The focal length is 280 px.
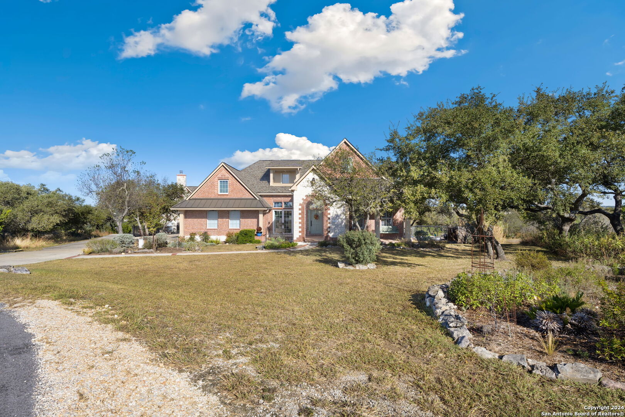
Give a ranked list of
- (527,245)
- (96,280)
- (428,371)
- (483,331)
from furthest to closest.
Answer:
(527,245) > (96,280) > (483,331) > (428,371)

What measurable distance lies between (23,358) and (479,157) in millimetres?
14698

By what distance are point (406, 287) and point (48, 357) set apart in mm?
8538

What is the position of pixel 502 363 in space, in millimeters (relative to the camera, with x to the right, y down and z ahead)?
(2838, 2309, 4195)

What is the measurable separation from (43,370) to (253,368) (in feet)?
9.40

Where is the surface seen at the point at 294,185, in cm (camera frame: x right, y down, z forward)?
(-145, -189, 2277)

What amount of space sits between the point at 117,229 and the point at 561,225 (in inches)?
1459

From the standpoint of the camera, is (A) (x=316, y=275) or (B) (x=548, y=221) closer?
(A) (x=316, y=275)

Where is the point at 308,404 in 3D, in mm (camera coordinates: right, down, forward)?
(-53, 2354, 3383)

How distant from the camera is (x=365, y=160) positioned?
15672mm

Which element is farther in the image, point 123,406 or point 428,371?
point 428,371

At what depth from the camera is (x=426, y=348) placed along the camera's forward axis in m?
4.83

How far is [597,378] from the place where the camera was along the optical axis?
3629 millimetres

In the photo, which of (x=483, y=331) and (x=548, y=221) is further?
(x=548, y=221)

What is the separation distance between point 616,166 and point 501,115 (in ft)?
16.6

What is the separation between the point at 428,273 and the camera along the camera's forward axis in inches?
438

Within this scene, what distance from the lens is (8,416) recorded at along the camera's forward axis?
3029mm

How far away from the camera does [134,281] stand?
33.2ft

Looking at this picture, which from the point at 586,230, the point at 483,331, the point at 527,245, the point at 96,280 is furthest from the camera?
the point at 527,245

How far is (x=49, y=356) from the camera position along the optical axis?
425 centimetres

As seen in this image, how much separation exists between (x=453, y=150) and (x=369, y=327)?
1080cm

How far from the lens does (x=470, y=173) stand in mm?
10938

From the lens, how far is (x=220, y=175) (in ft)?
82.8
